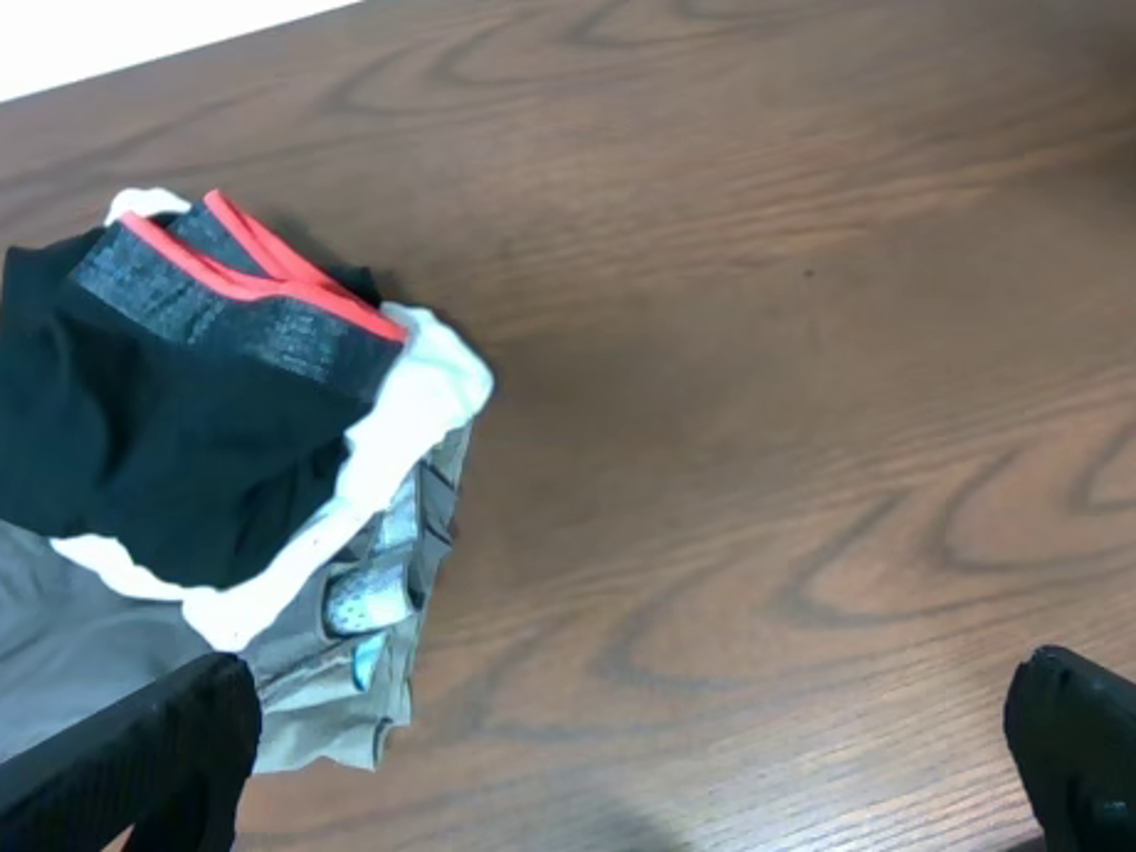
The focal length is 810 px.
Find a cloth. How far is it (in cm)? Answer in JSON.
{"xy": [82, 428], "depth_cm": 37.1}
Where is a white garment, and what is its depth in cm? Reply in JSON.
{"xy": [435, 391], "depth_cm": 46.4}
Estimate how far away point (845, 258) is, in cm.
56.5
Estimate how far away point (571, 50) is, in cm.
63.8
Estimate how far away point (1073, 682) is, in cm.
8.3
